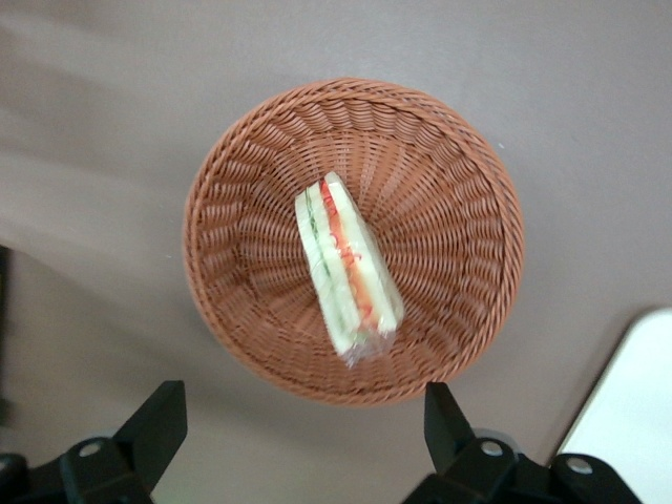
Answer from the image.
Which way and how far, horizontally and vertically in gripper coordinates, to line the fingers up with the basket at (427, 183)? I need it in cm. 9.3 centimeters right / 8.4 centimeters up
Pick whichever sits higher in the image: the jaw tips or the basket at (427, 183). the basket at (427, 183)
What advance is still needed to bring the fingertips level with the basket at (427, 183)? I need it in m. 0.218 meters
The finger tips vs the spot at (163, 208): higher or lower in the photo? lower
